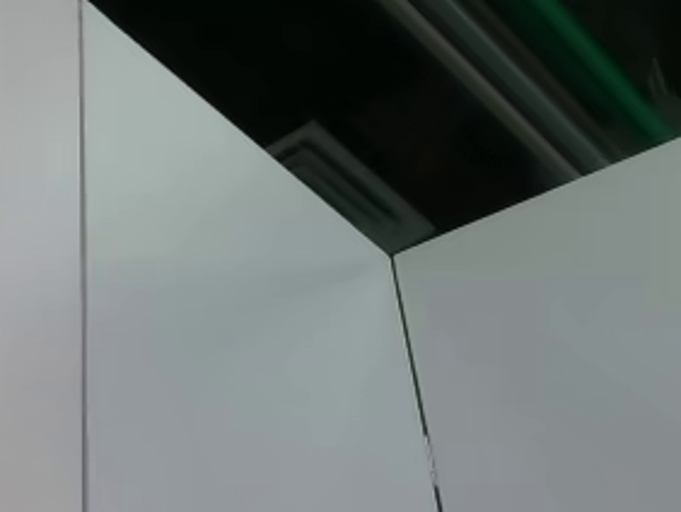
Tell me if pixel 621,283 is farther away than pixel 286,51. Answer yes or no. Answer: No
Tell me if pixel 479,61 is farther away than pixel 358,503. Answer yes or no. Answer: Yes
Tell me if pixel 517,479 is farther away than pixel 520,109. Answer yes or no. Answer: No
From this vantage point, how far off is pixel 336,59? Answer: About 2.74 metres
